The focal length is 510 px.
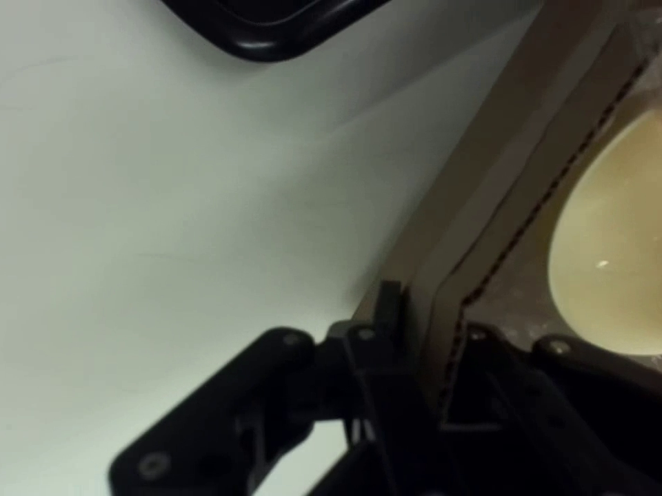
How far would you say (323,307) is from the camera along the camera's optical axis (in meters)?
0.25

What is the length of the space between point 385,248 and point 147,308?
12.2cm

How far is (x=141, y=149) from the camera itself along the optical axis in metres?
0.23

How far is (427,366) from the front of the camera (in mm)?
135

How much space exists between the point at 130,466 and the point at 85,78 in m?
0.20

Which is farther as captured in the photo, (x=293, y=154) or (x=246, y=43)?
(x=293, y=154)

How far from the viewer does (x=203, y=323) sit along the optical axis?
9.89 inches

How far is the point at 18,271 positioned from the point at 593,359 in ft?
0.81

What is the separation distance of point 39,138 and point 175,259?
0.276 ft

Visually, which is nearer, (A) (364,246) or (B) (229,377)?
(B) (229,377)

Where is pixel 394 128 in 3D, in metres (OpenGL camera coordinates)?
(0.029, 0.056, -0.238)

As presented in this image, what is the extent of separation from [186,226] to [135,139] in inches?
1.84

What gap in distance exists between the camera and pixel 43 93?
22.8cm

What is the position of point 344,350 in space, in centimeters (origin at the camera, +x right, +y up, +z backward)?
(0.3, -2.5, -12.3)

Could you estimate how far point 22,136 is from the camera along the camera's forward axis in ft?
0.76

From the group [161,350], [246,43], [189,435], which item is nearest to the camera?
[189,435]

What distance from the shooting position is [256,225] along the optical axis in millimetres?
243

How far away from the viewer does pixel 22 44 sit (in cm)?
22.4

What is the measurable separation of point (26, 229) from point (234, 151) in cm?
10.9

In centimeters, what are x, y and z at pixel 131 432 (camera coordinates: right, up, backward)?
(-10.5, -9.7, -26.1)

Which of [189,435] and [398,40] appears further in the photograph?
[398,40]

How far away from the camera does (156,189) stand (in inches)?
9.38

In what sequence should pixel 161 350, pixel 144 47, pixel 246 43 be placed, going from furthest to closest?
1. pixel 161 350
2. pixel 144 47
3. pixel 246 43
